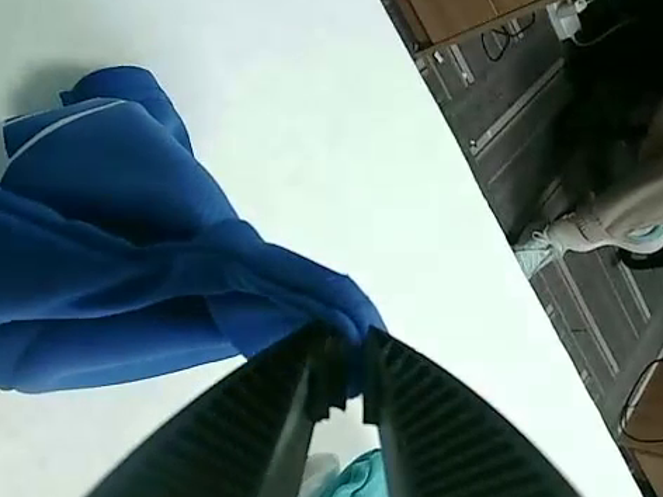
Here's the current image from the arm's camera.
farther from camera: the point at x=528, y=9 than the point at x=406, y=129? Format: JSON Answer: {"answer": true}
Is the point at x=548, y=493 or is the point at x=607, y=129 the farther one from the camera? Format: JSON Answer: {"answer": "point at x=607, y=129"}
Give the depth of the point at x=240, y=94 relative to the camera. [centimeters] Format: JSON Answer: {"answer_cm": 35.7}
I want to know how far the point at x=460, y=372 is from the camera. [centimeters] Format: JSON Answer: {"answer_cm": 43.2}
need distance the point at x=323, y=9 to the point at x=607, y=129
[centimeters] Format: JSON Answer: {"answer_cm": 140.1}
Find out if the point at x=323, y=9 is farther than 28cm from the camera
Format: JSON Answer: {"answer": true}
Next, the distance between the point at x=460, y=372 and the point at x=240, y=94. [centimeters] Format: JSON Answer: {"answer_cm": 23.3}
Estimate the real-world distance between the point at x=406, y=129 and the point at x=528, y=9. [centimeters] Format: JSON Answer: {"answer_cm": 88.1}
